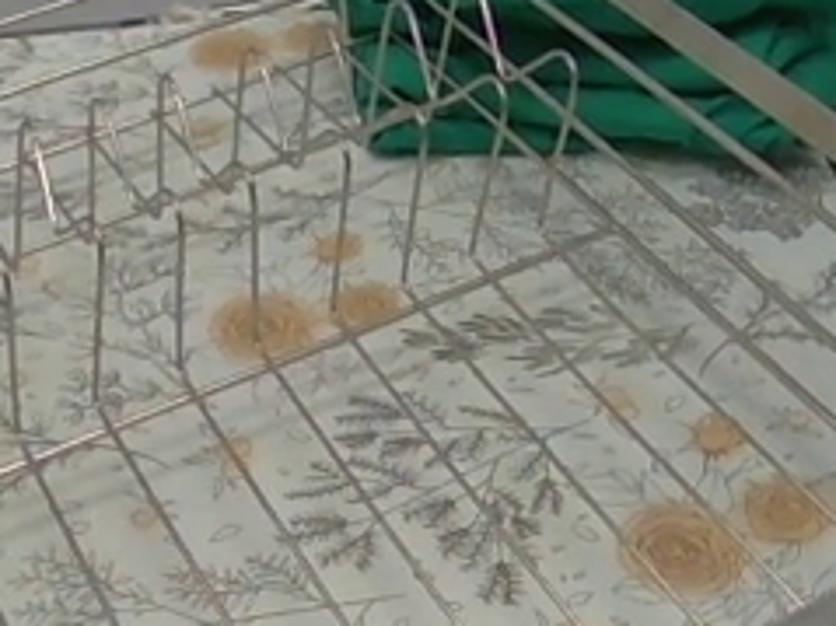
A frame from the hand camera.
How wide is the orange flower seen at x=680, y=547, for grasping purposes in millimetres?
39 mm

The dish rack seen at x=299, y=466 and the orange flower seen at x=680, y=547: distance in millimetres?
131 mm

